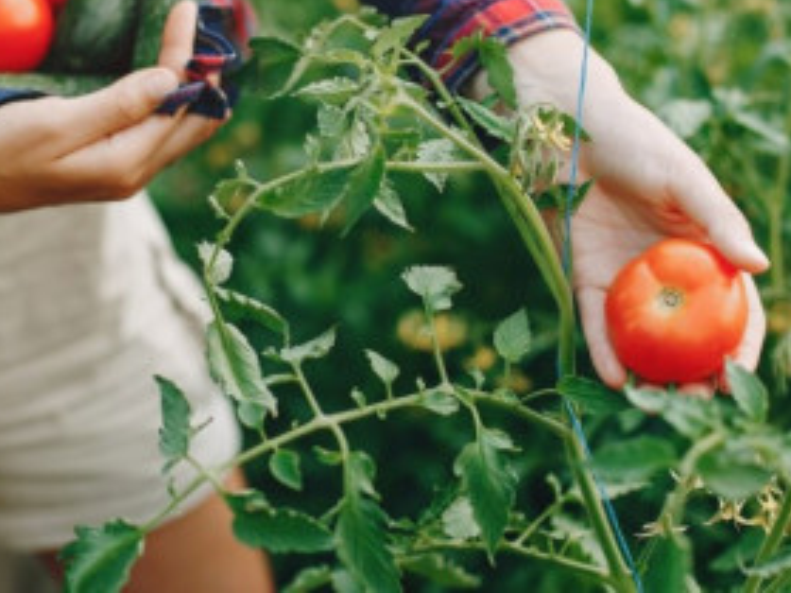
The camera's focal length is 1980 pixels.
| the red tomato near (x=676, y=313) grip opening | 7 cm |
